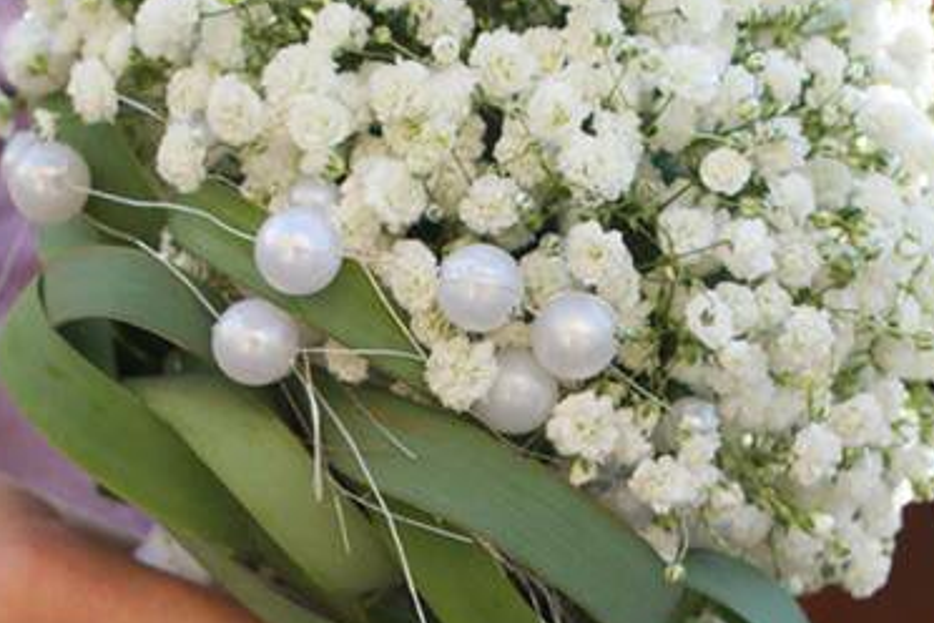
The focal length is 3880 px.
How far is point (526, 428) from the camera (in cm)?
67.4
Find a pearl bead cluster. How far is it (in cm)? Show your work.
Pixel: (320, 262)
Edges: (8, 187), (601, 368)
Span in the image = sqrt((601 - 8)^2 + (368 - 187)^2) = 620 px
True span: about 10.7 cm
Distance = focal length * true span / span in the image = 3880 * 10.7 / 620 = 67.0 cm
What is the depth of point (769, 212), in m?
0.673
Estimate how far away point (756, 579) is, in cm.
70.1
